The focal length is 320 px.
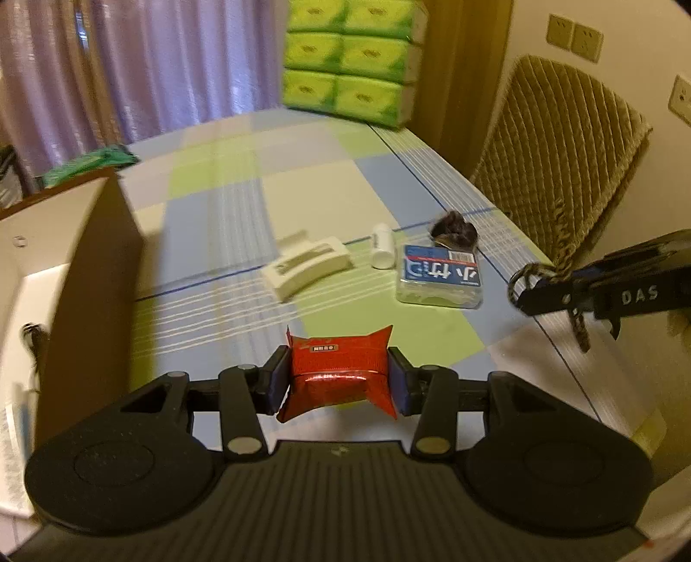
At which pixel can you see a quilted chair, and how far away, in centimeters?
(566,173), 61.6 centimeters

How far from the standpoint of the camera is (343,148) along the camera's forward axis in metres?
0.507

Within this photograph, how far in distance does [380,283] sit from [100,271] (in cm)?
27.0

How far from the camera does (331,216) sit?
1.284 feet

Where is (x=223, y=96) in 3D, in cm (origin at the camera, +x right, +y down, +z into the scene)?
(-53.9, -82.4, 124.5)

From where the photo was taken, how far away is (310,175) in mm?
451

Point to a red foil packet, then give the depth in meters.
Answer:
(339, 372), 0.129 meters

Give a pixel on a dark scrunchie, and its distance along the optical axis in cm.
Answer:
(454,229), 34.0 cm

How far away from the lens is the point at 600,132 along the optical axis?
19.36 inches

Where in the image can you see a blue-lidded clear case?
[441,277]

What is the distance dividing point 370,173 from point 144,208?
0.342m

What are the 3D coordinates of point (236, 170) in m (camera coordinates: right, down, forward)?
(-0.160, -0.163, 0.463)

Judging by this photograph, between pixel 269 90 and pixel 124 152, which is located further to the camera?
pixel 269 90

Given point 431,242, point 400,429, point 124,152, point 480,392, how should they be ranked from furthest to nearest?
point 124,152, point 431,242, point 400,429, point 480,392

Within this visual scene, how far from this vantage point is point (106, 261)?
0.791 feet

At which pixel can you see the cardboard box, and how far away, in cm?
[87,260], 20.2 cm

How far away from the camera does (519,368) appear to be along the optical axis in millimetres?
257

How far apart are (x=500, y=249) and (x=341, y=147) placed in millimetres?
304

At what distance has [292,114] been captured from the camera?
2.001 feet

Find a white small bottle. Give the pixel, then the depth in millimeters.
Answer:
(383,253), 323 millimeters

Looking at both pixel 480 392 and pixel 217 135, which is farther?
pixel 217 135

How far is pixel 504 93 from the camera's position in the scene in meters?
0.714

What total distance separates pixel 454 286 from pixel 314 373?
0.199 metres
